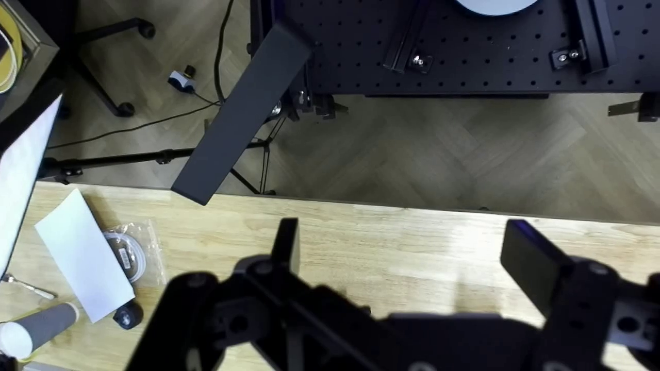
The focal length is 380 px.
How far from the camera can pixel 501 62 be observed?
60.2 cm

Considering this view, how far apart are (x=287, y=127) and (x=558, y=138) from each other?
99.4 centimetres

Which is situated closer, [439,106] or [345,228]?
[345,228]

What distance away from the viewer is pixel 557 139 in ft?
4.267

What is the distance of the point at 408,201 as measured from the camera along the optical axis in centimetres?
146.6

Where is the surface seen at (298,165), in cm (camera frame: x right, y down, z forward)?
(-14.1, -9.2, 156.5)

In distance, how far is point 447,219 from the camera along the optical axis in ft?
2.350

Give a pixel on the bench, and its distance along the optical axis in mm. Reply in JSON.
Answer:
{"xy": [392, 232], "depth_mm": 747}

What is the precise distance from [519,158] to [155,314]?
143.9 cm

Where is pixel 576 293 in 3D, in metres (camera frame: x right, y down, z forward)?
(0.062, 0.027, 0.097)

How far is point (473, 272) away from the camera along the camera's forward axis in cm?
71.9

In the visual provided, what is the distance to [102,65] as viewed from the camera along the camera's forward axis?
179.1 cm

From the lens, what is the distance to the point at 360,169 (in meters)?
1.502

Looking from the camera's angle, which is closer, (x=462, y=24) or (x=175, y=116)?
(x=462, y=24)

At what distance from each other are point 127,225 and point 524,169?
126.0 centimetres

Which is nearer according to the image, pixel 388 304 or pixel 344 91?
pixel 344 91

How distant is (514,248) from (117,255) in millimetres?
974

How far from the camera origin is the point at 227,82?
5.394ft
